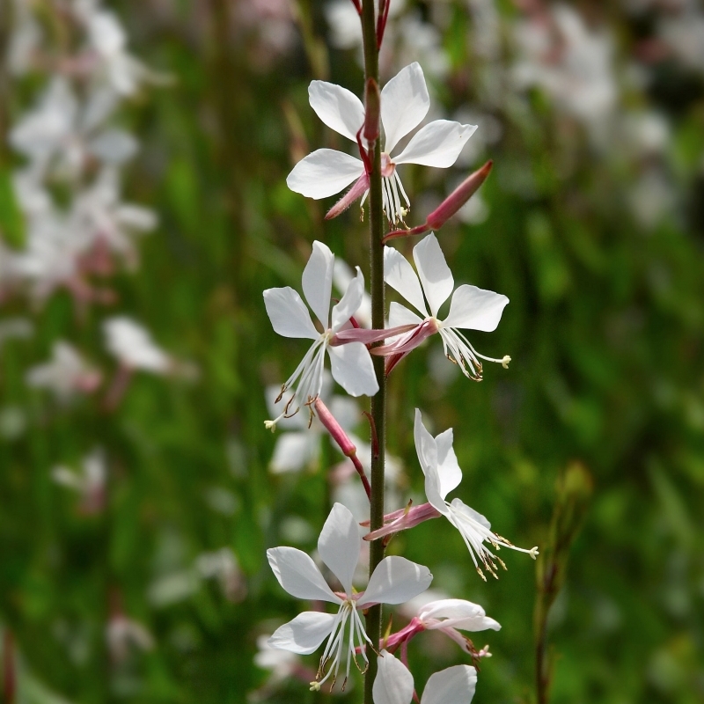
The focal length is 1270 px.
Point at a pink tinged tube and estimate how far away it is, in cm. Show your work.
Location: (447, 204)
Endpoints: (385, 243), (493, 165)
Span in the image = sqrt((493 - 385)^2 + (243 - 165)^2) = 133 px
Physical span ≈ 2.2 cm
Distance from the camera = focal length * physical span / span in the image = 1270 * 2.2 / 133 = 21.0 cm
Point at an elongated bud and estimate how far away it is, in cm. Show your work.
Location: (341, 441)
Endpoints: (316, 399), (370, 496)
Span in the image = sqrt((370 - 316)^2 + (496 - 399)^2) = 111 px
Physical span ≈ 1.9 cm
Distance from the camera = focal length * physical span / span in the image = 1270 * 1.9 / 111 = 21.7 cm
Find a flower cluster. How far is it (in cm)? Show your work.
Location: (369, 377)
Endpoints: (374, 699), (379, 7)
Span in the image = sqrt((379 - 374)^2 + (699 - 7)^2) = 692 px
Physical span ≈ 11.6 cm
Distance from the camera = focal length * physical span / span in the image = 1270 * 11.6 / 692 = 21.3 cm
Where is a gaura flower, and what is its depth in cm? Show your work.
Location: (395, 128)
Endpoints: (286, 180), (474, 126)
Span in the image = sqrt((474 - 286)^2 + (180 - 126)^2) = 196 px
Physical span ≈ 3.3 cm
Distance from the camera = focal length * physical span / span in the image = 1270 * 3.3 / 196 = 21.4 cm
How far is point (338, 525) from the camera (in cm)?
20.5
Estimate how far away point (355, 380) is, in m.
0.198
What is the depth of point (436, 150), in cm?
21.3
